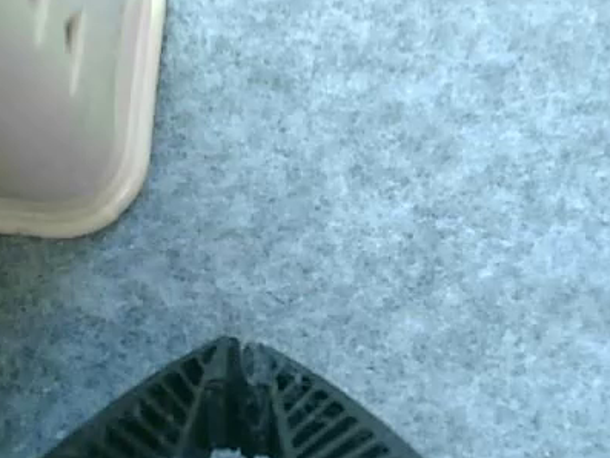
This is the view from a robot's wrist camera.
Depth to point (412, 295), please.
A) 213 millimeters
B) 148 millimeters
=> B) 148 millimeters
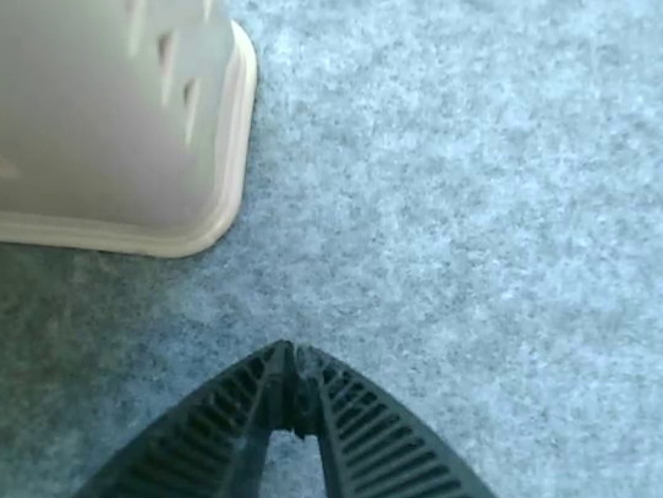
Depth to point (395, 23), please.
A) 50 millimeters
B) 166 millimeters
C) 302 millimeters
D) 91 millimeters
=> B) 166 millimeters
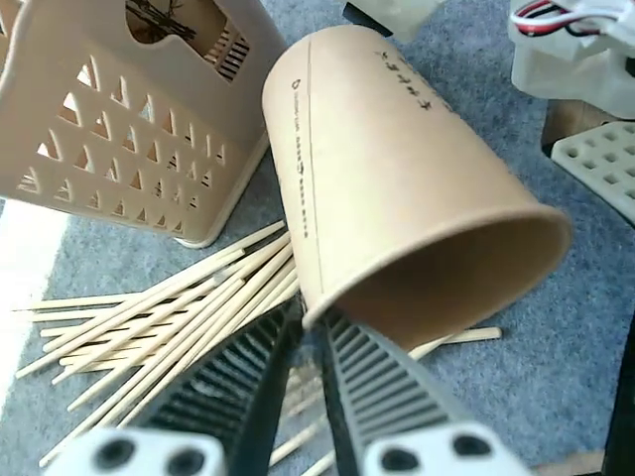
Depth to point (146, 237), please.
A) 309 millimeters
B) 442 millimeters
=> A) 309 millimeters
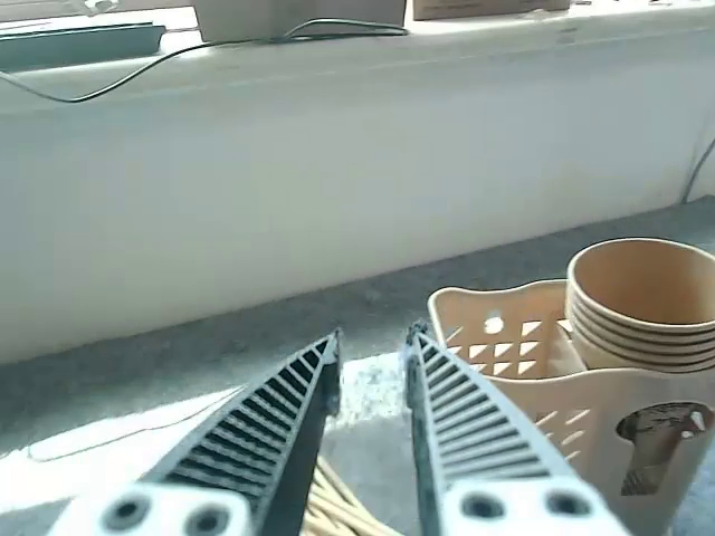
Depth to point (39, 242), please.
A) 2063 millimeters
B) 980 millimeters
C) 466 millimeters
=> C) 466 millimeters
